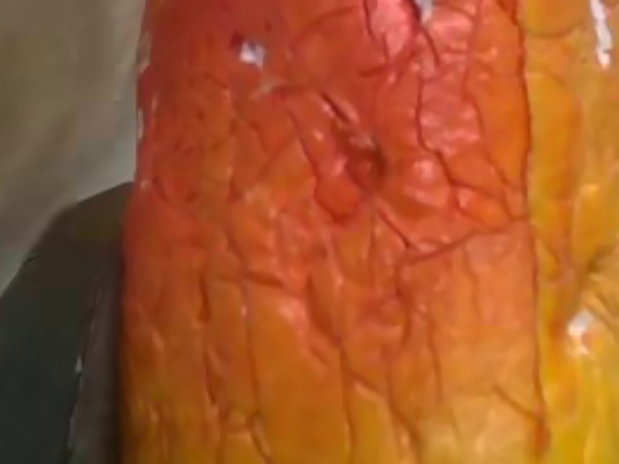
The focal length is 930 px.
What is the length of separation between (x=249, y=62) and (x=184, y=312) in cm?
1.8

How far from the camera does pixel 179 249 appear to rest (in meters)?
0.063

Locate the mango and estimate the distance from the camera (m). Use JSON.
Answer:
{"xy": [383, 233], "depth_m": 0.060}

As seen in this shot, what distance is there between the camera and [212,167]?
0.206ft

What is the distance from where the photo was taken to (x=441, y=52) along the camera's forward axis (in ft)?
0.199

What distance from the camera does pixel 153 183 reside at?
0.065 meters

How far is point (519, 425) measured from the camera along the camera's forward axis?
0.188 ft

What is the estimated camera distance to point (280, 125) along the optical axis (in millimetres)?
62

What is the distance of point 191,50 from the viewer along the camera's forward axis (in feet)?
0.213

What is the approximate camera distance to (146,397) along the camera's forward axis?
0.063 m

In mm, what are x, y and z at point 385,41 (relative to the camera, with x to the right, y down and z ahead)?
(5, -13, 61)

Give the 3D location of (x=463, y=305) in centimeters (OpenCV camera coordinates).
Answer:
(0.9, 0.4, 5.8)

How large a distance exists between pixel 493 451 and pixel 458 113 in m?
0.021

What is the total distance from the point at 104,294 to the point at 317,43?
23mm
